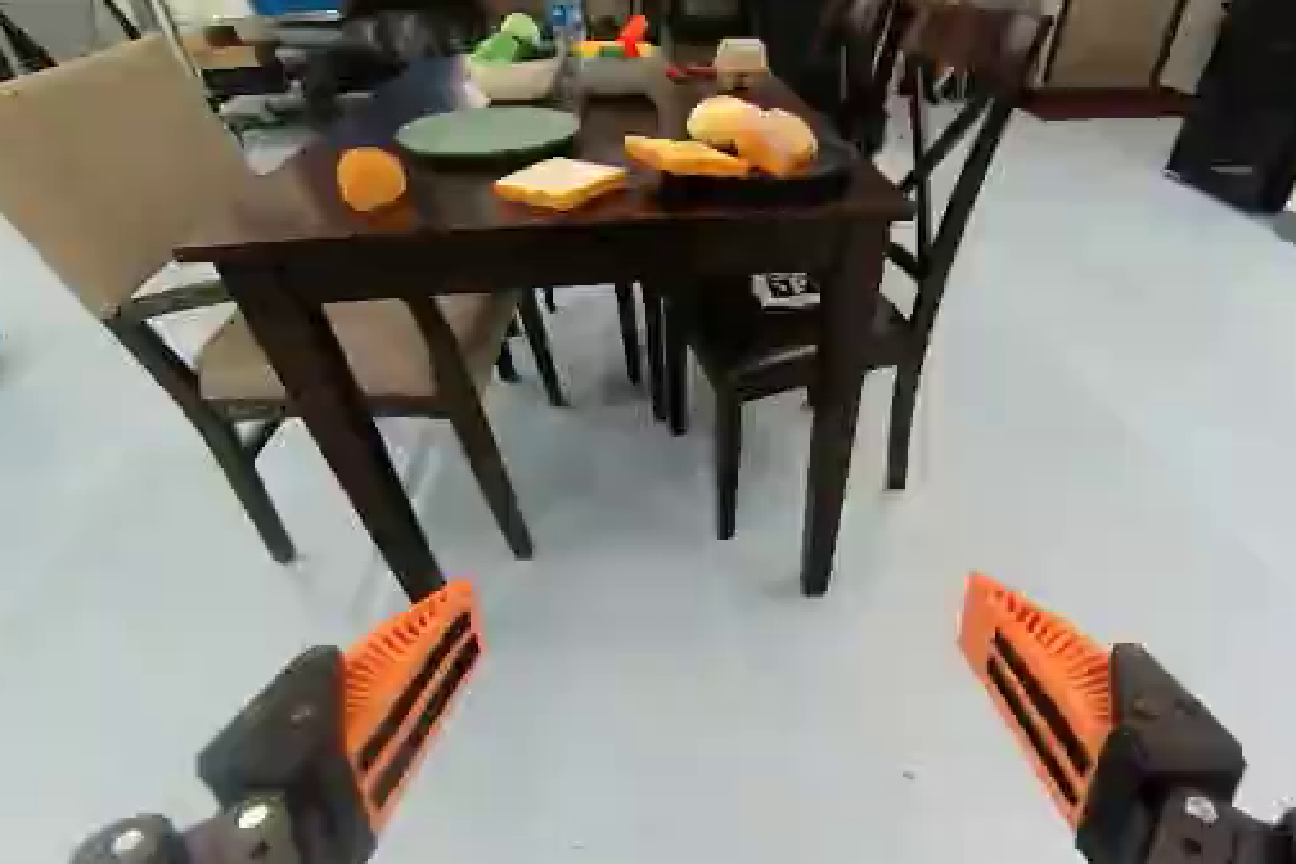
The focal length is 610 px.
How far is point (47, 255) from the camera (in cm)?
77.1
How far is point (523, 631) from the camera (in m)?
1.122
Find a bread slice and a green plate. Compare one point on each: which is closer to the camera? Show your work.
Bread slice: pixel (561, 183), depth ≈ 69.2 cm
Green plate: pixel (505, 132), depth ≈ 88.0 cm
Depths: 69.2 < 88.0
Answer: bread slice
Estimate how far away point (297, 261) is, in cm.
63.8
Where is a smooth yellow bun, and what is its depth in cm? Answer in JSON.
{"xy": [716, 119], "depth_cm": 81.0}
